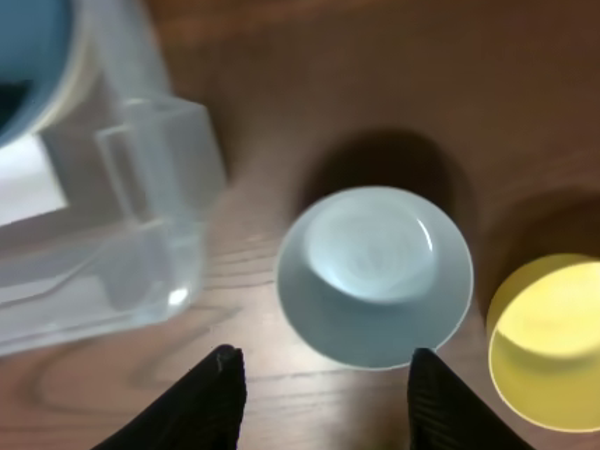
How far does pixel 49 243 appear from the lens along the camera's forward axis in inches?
13.37

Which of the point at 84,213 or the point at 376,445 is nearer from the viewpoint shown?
the point at 84,213

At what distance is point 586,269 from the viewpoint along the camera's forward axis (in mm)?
299

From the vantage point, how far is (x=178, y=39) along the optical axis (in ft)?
0.951

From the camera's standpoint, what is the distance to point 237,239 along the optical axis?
32.4 centimetres

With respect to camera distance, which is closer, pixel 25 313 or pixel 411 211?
pixel 411 211

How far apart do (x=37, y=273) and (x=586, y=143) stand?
0.396m

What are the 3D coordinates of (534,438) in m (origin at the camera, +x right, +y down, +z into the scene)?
(0.183, 0.166, 0.346)

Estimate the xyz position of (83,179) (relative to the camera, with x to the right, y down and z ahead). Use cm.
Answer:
(-15.1, -3.2, 32.3)

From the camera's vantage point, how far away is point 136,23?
0.288m

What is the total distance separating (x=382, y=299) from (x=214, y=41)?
0.680 feet

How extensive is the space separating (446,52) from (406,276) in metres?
0.150

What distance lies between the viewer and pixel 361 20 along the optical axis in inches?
10.83

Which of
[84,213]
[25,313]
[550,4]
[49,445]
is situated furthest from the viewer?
[49,445]

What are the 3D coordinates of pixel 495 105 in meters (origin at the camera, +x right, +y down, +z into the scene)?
(0.124, -0.076, 0.280)

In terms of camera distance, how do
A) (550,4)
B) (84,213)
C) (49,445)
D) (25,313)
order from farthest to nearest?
(49,445) > (25,313) > (84,213) > (550,4)

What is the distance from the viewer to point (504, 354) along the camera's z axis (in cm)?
31.1

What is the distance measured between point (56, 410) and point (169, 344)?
0.396ft

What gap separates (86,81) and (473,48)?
0.811 ft

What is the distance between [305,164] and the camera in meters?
0.304

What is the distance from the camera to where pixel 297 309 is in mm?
295

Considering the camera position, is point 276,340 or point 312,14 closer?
point 312,14

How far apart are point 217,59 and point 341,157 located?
10.2cm
